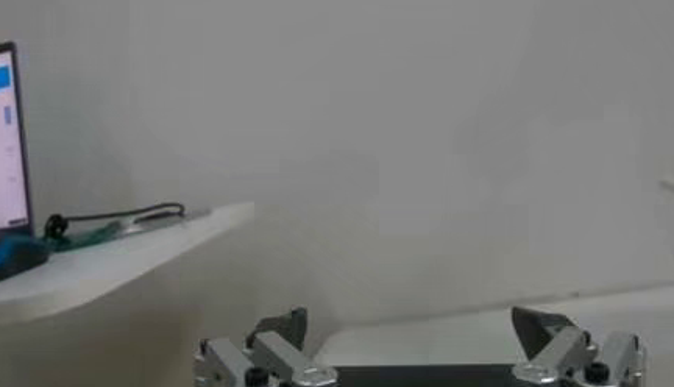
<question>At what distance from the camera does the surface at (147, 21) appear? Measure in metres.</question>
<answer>About 0.755 meters.</answer>
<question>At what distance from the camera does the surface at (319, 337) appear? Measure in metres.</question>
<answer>About 0.762 meters.</answer>
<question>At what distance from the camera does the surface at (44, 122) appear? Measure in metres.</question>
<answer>About 0.824 meters.</answer>
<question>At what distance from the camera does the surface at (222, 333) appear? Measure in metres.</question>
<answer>About 0.804 meters.</answer>
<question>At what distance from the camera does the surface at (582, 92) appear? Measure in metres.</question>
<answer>About 0.618 meters.</answer>
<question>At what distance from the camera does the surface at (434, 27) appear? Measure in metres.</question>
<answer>About 0.653 meters.</answer>
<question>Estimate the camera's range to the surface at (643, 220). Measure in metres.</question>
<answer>About 0.622 meters.</answer>
